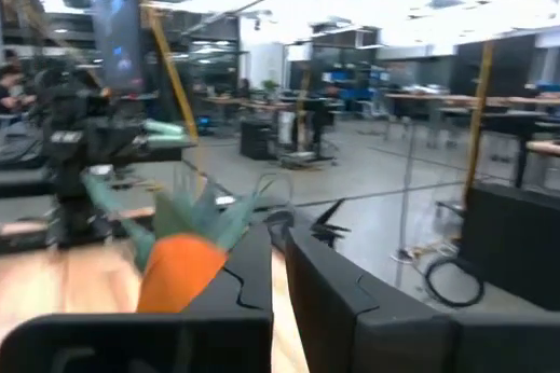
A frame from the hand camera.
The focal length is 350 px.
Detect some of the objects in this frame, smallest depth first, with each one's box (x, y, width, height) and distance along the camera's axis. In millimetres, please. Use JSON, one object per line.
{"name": "potted succulent plant", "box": [83, 172, 196, 141], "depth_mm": 286}
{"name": "black monitor", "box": [450, 34, 87, 63], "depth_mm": 2322}
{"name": "black box", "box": [240, 120, 35, 41], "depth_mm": 4528}
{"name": "potted succulent plant", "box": [262, 80, 17, 20], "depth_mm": 5134}

